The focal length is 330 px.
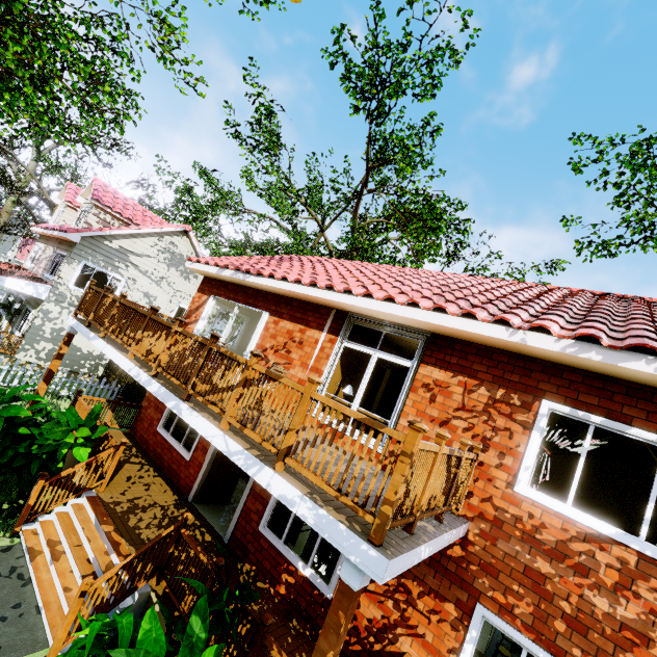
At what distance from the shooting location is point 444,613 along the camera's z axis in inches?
188

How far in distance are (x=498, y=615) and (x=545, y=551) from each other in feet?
3.53

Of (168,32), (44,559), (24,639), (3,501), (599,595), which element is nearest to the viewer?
(599,595)

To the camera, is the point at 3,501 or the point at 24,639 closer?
the point at 24,639

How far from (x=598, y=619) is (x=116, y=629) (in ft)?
18.3

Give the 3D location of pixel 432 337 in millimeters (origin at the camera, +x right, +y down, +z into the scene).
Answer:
(1979, 164, 6298)

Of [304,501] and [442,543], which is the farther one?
[442,543]

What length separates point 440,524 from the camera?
422 centimetres

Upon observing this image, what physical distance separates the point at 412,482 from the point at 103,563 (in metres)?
5.76

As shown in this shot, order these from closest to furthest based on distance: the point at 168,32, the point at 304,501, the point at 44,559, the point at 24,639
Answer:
the point at 304,501 < the point at 24,639 < the point at 44,559 < the point at 168,32

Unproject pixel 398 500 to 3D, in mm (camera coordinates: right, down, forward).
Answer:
(620, 1519, 2934)

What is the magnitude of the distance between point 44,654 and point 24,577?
4.94ft

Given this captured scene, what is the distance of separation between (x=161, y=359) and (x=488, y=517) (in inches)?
227

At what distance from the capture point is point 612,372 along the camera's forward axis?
14.7 feet

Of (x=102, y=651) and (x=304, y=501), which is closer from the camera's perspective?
(x=304, y=501)

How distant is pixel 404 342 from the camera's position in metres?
8.98

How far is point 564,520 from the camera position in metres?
4.41

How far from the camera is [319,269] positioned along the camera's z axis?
32.1ft

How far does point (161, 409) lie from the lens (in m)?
10.3

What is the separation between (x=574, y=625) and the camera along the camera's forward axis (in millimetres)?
4044

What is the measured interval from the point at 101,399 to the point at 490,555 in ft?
34.7

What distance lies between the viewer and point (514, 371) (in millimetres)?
5349

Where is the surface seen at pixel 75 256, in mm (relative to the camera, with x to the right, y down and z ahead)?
(-11636, -3329, 15333)
